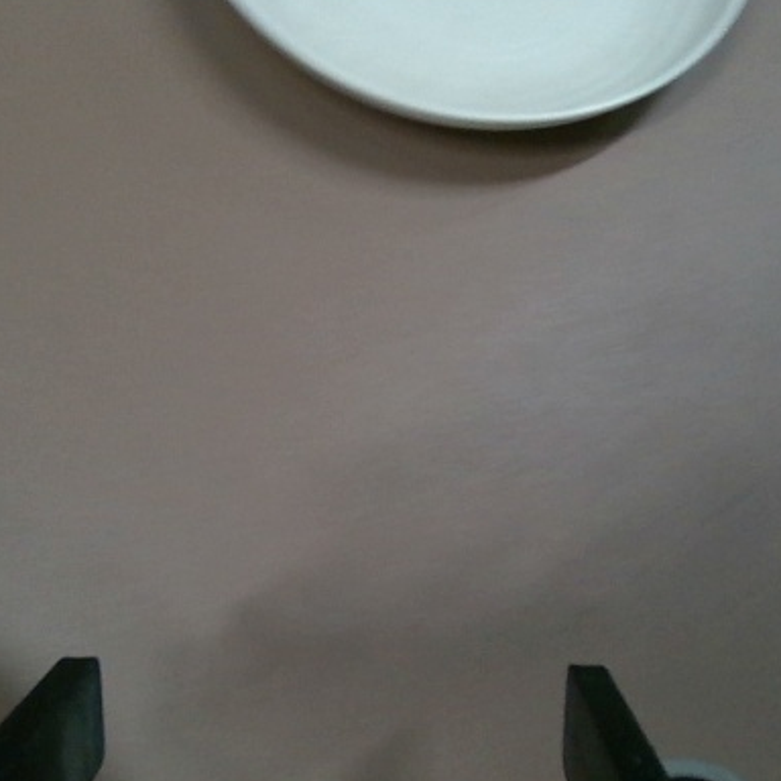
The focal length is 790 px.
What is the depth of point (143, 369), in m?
0.233
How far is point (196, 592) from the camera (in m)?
0.219
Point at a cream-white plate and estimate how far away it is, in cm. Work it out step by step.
Location: (481, 19)
Edge pixels: (247, 18), (735, 18)
Span in pixels = 735 - 247 = 488 px
Physical span ≈ 16.0 cm
Distance from the camera = focal length * physical span / span in pixels = 790 * 16.0 / 488 = 25.9 cm
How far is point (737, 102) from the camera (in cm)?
28.4
